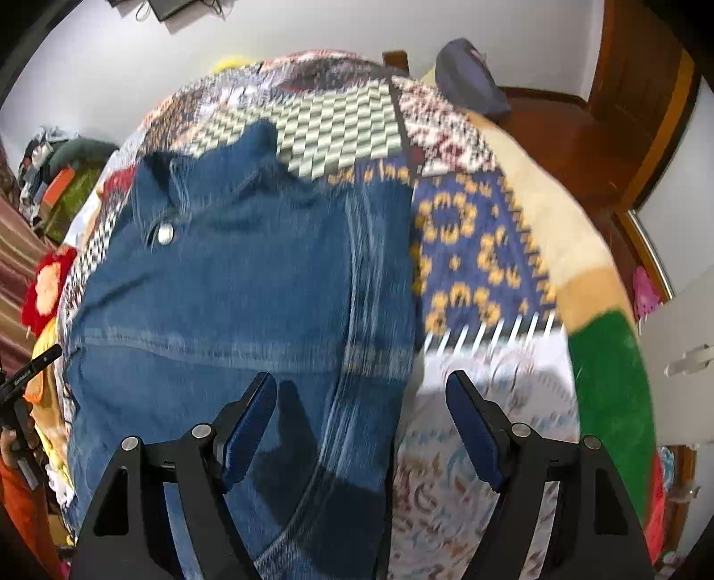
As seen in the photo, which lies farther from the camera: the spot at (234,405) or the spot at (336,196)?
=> spot at (336,196)
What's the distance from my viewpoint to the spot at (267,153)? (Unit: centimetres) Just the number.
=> 21
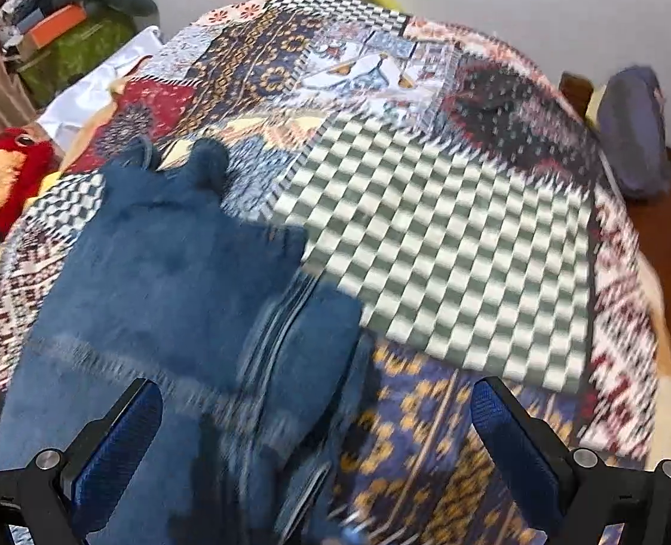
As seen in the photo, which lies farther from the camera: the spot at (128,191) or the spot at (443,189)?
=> spot at (443,189)
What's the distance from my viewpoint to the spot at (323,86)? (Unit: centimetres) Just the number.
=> 44
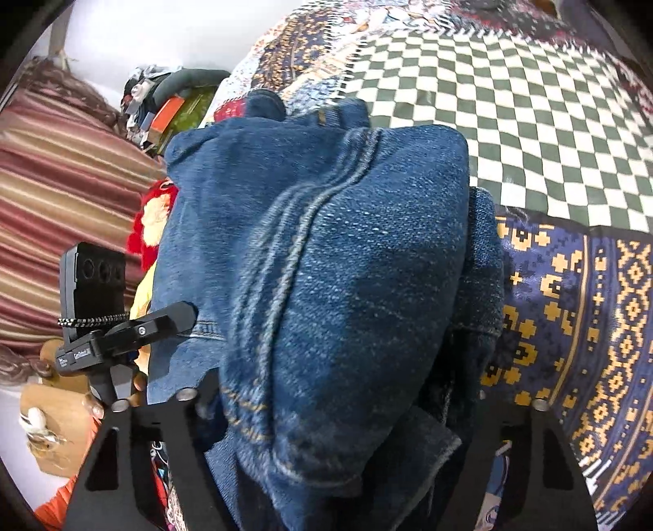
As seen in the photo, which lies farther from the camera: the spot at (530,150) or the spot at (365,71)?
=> spot at (365,71)
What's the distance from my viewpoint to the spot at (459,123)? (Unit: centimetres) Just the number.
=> 12
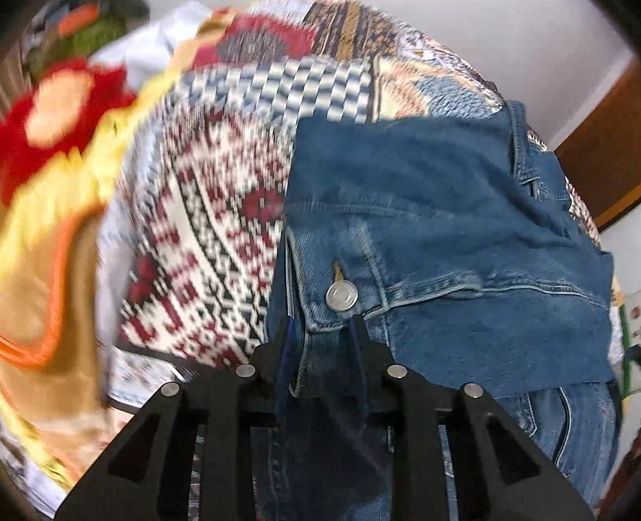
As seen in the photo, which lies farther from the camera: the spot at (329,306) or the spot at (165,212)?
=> spot at (165,212)
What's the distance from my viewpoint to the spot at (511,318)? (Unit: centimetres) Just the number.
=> 13
